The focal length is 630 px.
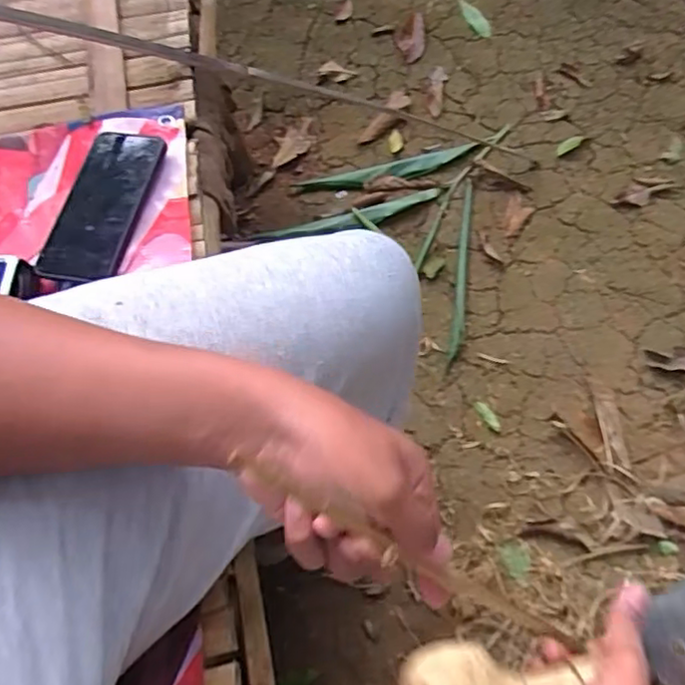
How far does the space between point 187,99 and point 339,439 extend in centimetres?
48.0

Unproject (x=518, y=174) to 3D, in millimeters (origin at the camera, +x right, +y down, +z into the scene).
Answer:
(327, -309, 1088)

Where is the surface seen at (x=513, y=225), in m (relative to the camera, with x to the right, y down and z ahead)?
(0.307, -0.209, 1.065)

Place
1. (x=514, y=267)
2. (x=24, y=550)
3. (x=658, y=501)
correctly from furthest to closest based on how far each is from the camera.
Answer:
(x=514, y=267), (x=658, y=501), (x=24, y=550)

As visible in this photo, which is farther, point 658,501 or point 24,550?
point 658,501

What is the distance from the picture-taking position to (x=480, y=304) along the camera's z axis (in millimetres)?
1041

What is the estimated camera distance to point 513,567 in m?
0.93

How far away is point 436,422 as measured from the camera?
1001 mm

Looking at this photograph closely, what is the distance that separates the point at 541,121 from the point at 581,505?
67.4 centimetres

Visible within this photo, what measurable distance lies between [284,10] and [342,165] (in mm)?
434

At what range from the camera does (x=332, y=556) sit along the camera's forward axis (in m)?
0.35

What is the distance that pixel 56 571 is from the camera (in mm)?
408

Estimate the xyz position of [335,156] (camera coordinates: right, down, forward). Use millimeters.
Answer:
(-11, -356, 1149)

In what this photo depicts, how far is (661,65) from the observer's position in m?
1.11

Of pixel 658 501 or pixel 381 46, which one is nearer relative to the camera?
pixel 658 501

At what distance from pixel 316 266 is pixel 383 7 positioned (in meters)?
1.00

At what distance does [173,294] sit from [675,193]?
959 millimetres

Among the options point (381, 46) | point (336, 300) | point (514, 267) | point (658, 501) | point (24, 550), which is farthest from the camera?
point (381, 46)

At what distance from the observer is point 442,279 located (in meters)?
1.06

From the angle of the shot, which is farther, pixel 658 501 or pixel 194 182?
pixel 658 501

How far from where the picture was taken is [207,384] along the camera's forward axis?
1.179ft

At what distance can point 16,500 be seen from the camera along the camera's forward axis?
0.40m

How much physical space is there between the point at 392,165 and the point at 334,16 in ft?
1.34
